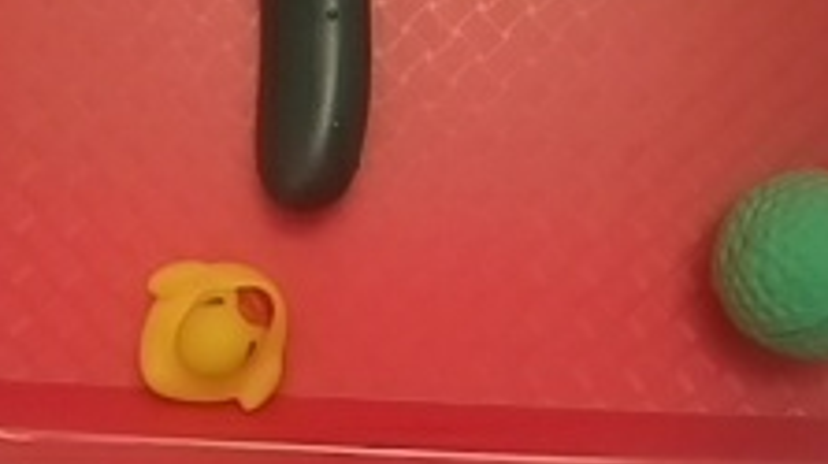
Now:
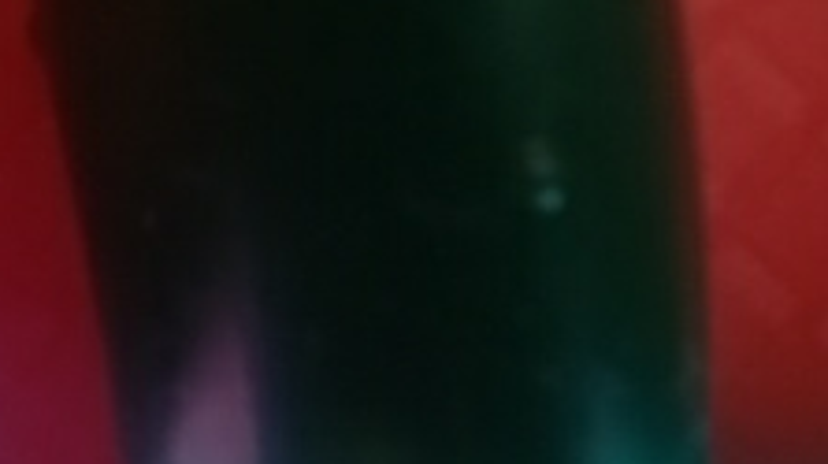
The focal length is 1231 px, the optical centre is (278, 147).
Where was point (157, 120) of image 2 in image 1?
out of view
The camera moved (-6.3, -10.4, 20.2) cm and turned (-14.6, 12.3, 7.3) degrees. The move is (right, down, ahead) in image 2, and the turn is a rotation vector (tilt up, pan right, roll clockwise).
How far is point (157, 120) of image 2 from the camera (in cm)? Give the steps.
Match in image 1: out of view, so can't triangulate
Estimated depth ≈ 4.4 cm
